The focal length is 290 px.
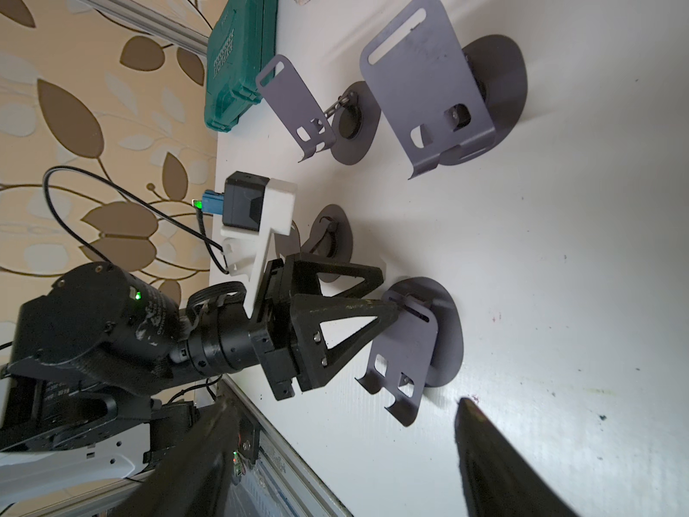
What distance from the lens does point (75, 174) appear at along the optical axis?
0.616 metres

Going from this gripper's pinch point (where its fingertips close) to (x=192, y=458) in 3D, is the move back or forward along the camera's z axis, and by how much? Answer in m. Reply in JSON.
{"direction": "back", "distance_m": 0.025}

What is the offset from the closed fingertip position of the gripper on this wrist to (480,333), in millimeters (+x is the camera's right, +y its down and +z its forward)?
(95, 0, 109)

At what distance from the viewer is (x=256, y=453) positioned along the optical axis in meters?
0.464

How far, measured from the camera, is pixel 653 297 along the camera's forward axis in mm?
142

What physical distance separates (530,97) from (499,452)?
0.647 ft

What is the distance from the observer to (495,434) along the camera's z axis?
7.9cm

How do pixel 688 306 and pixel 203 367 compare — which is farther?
pixel 203 367

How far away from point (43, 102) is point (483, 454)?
887 millimetres

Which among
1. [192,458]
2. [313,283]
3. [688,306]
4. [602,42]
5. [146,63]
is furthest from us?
[146,63]

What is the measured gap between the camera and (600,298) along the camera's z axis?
157mm

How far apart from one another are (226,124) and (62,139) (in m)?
0.344

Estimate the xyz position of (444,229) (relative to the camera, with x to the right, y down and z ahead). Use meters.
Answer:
(0.079, -0.021, 0.228)

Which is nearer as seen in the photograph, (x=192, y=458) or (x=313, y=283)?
(x=192, y=458)

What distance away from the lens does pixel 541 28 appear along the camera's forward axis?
18.0 centimetres

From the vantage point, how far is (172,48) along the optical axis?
71.0cm

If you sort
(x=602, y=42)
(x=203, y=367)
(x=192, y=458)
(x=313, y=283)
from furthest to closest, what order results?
(x=313, y=283) → (x=203, y=367) → (x=602, y=42) → (x=192, y=458)

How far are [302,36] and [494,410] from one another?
46.9 centimetres

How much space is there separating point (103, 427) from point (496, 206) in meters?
0.345

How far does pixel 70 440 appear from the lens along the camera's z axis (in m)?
0.238

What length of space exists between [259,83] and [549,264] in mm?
274

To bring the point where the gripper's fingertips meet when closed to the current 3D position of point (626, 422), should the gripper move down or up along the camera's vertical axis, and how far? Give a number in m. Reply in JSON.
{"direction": "down", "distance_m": 0.029}

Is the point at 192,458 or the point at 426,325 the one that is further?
the point at 426,325

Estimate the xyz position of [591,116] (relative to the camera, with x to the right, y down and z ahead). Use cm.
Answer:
(13.9, -7.4, 16.1)

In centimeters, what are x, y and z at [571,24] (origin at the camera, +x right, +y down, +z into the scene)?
(13.4, -12.9, 16.8)

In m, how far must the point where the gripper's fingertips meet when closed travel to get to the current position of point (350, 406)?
0.230

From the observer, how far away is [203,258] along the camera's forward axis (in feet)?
2.574
